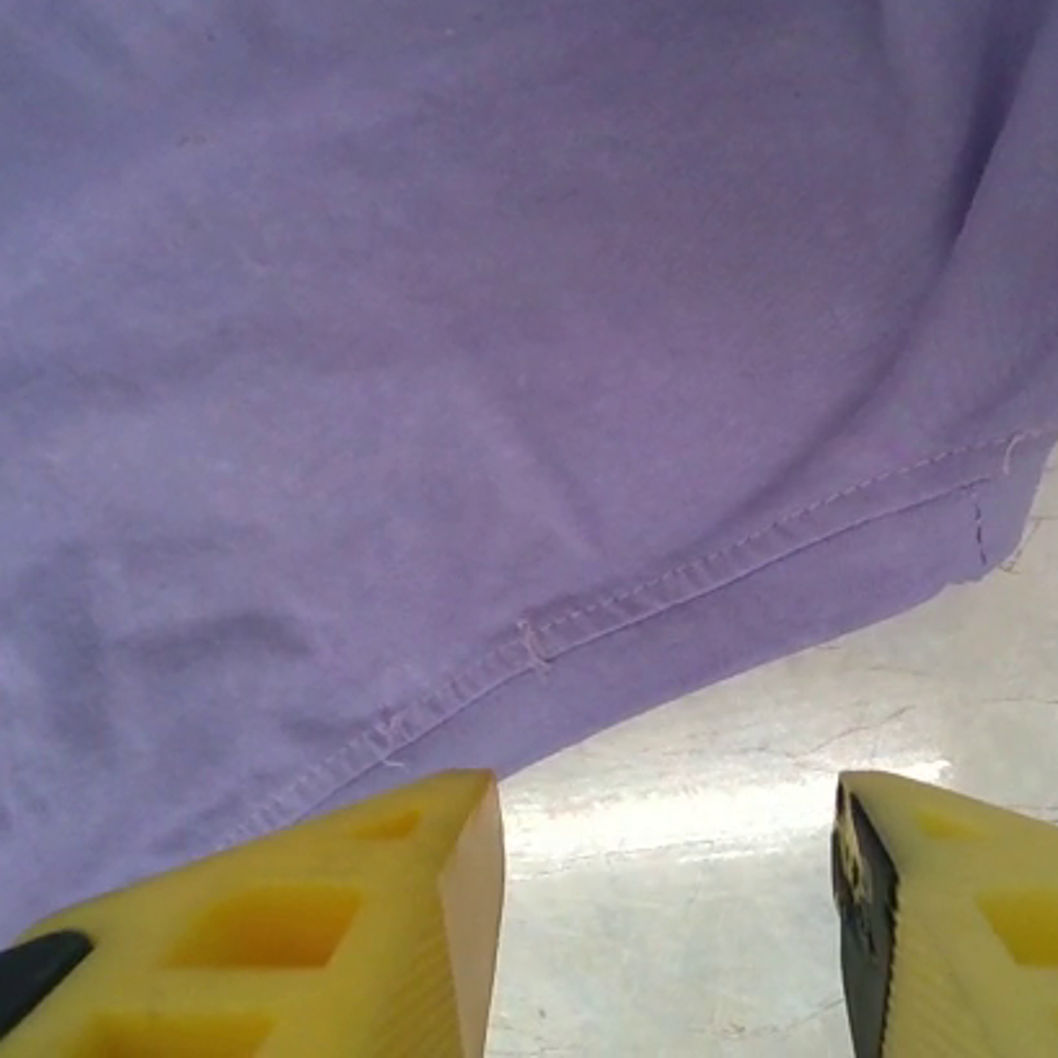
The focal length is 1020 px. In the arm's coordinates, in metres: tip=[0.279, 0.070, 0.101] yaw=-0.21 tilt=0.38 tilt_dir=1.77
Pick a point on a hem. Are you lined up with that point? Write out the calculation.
Hem: pixel (686, 580)
Spot straight below the gripper: (745, 583)
Gap right in the picture ≈ -0.010 m
Gap up in the picture ≈ 0.000 m
Picture right, in the arm's axes = (cos(yaw), sin(yaw)) = (cos(-0.21), sin(-0.21)) = (0.978, -0.208)
Picture up, in the arm's axes = (-sin(yaw), cos(yaw)) = (0.208, 0.978)
Move = gap right × picture right + gap up × picture up = -0.010 × (0.978, -0.208) + 0.000 × (0.208, 0.978) = (-0.010, 0.002) m
Goal = tip + move = (0.279, 0.070) + (-0.010, 0.002) = (0.269, 0.072) m
Distance to move = √((-0.010)² + 0.002²) = 0.010 m
Lined up (within 0.02 m)? 0.010 < 0.02, so yes
